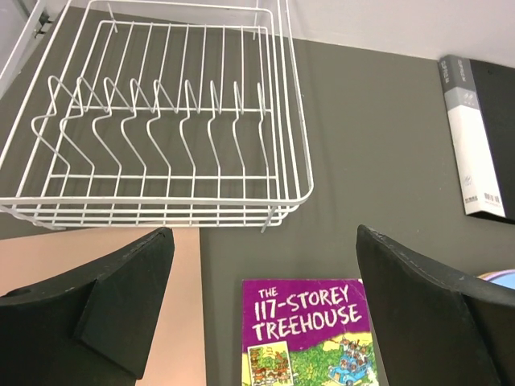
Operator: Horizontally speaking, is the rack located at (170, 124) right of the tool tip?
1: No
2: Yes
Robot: 1
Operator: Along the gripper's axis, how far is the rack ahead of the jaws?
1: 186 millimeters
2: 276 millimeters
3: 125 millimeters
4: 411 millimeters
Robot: 2
